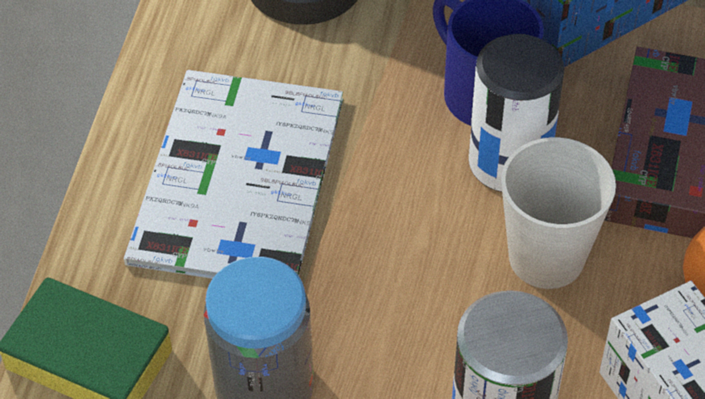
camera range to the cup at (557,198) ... 4 feet
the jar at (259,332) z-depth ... 3 feet
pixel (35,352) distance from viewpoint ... 4 feet
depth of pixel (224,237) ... 4 feet
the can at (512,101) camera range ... 4 feet
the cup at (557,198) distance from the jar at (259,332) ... 1 foot
